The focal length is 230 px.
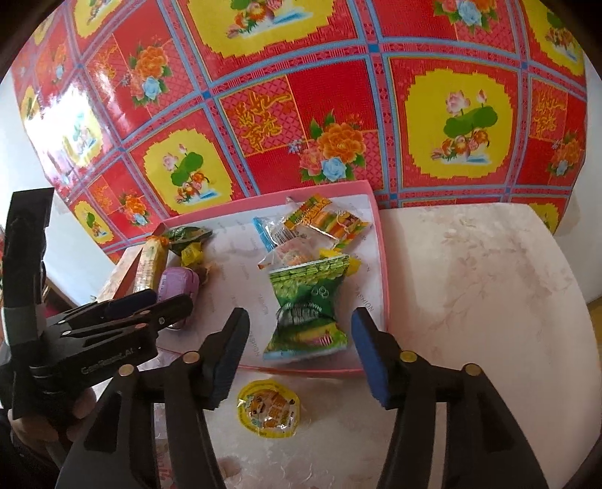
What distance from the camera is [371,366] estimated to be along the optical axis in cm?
7.9

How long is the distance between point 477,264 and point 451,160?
0.330 ft

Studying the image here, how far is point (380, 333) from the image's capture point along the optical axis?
0.089m

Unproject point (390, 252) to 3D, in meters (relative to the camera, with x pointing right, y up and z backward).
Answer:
(0.074, 0.000, -0.184)

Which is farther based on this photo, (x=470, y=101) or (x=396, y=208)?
(x=396, y=208)

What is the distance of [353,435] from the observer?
0.100 metres

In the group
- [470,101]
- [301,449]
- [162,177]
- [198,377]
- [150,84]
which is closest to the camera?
[198,377]

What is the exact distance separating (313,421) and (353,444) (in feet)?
0.094

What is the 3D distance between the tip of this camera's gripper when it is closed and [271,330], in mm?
47

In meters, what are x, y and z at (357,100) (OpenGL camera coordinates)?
(0.045, 0.124, -0.155)

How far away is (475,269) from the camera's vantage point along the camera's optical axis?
14.3 centimetres

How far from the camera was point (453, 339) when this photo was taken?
11.8 cm

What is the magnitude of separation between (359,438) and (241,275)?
166mm

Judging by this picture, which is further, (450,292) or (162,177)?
(162,177)

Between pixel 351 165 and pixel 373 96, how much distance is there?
0.229 feet

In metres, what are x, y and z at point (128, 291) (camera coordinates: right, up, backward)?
(-0.211, -0.048, -0.221)

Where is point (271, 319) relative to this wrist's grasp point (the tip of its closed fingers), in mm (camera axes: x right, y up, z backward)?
(-24, -15, -41)

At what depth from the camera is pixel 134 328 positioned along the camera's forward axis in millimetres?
99

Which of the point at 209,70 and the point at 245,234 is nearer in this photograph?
the point at 209,70

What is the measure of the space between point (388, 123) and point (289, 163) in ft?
0.325

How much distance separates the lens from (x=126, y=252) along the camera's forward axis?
330 millimetres

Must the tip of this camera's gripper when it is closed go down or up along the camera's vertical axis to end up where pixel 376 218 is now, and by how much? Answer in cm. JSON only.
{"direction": "up", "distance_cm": 6.4}

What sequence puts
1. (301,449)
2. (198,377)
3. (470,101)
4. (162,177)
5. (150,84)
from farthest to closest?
(162,177), (150,84), (470,101), (301,449), (198,377)

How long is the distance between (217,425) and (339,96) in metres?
0.265

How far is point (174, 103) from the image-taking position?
16.5cm

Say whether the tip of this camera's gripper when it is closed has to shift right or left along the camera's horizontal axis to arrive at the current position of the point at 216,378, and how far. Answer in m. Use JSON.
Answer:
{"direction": "left", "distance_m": 0.030}

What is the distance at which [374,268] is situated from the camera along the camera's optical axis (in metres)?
0.174
